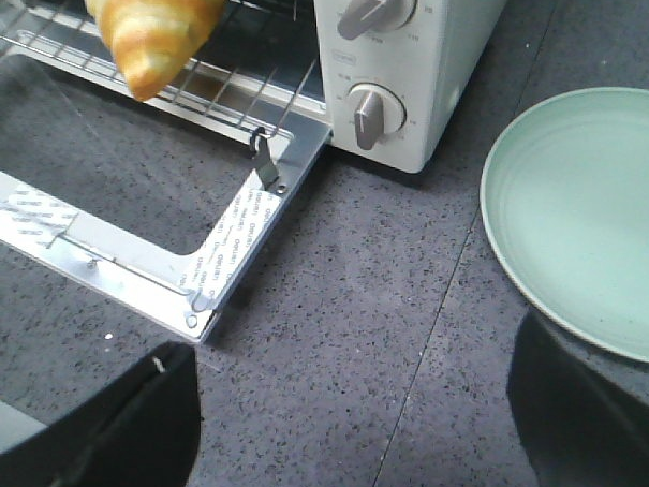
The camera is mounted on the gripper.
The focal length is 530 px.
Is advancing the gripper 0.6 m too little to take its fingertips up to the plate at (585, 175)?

nope

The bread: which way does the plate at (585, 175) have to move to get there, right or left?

left

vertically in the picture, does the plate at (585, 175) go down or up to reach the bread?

up

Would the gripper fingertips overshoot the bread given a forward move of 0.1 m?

nope

